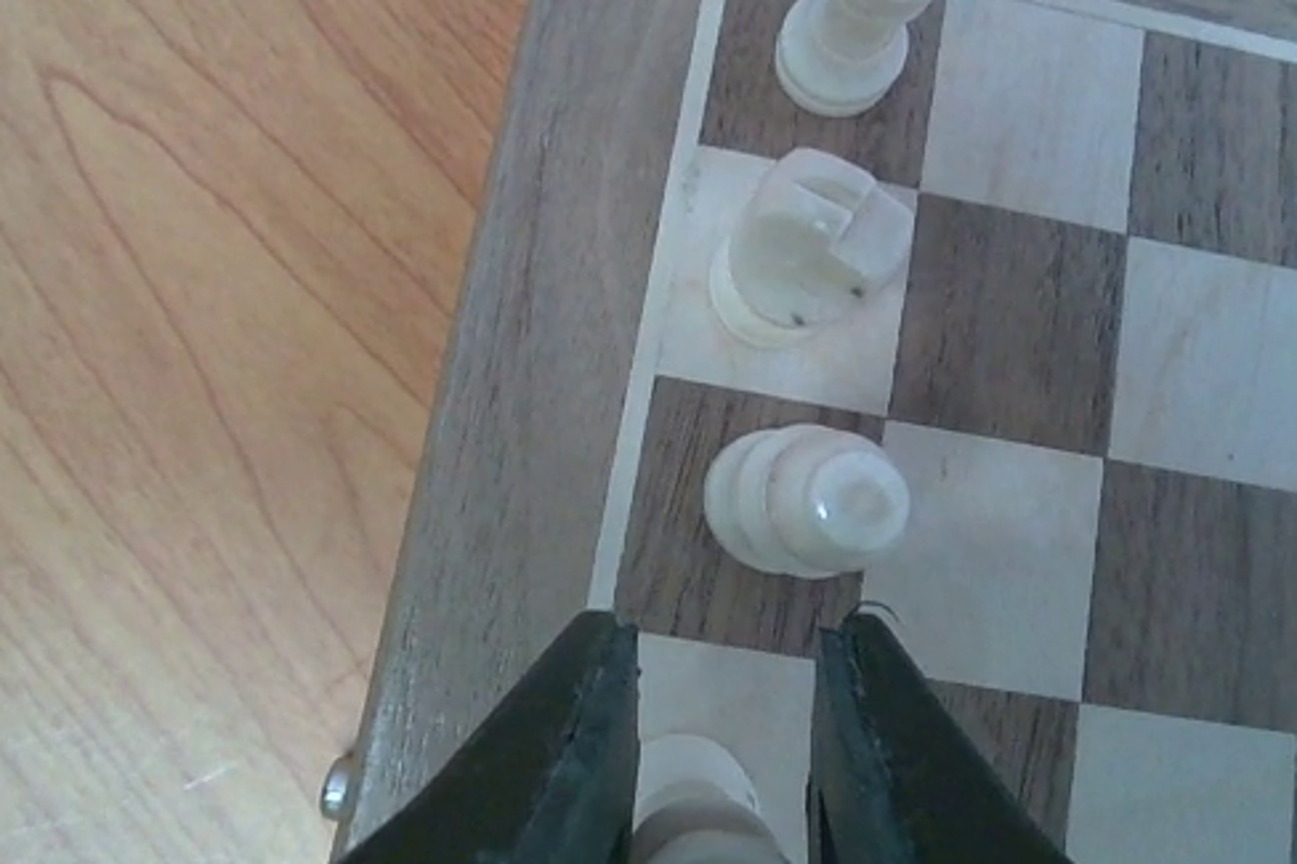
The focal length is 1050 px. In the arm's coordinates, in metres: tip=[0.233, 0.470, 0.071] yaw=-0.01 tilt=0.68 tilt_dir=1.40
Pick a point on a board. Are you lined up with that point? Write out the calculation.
Board: pixel (1181, 376)
Spot straight below the gripper: (703, 642)
Offset right in the image ≈ 0.064 m
Offset up in the image ≈ 0.034 m
Image right, in the arm's axes = (cos(yaw), sin(yaw)) = (cos(-0.01), sin(-0.01)) = (1.000, -0.010)
Image up, in the arm's axes = (-sin(yaw), cos(yaw)) = (0.010, 1.000)
Move = offset right · image right + offset up · image up = 0.064 · (1.000, -0.010) + 0.034 · (0.010, 1.000) = (0.064, 0.033) m
Goal = tip + move = (0.233, 0.470) + (0.064, 0.033) = (0.297, 0.503) m
Distance to move = √(0.064² + 0.033²) = 0.072 m
Lined up (within 0.02 m)? 0.072 ≥ 0.02, so no
